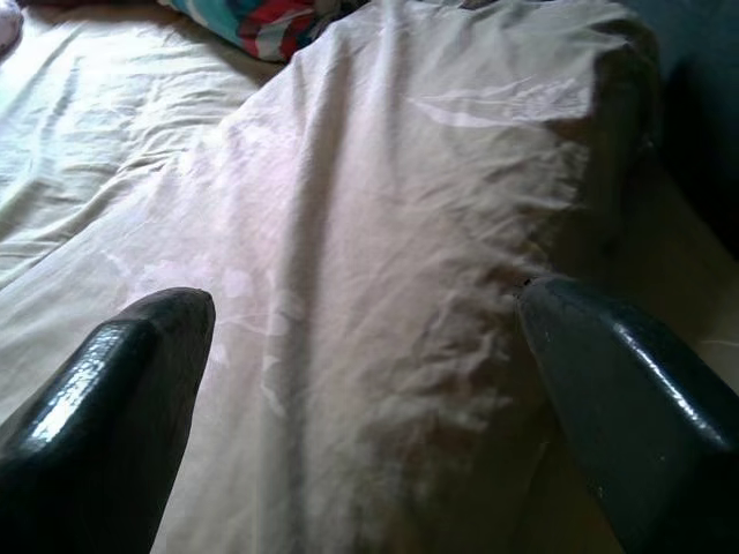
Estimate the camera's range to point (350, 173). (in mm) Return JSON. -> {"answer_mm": 323}
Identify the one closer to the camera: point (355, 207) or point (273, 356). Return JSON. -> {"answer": "point (273, 356)"}
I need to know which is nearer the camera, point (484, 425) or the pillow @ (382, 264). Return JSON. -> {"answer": "point (484, 425)"}
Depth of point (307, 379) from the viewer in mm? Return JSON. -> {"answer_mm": 218}
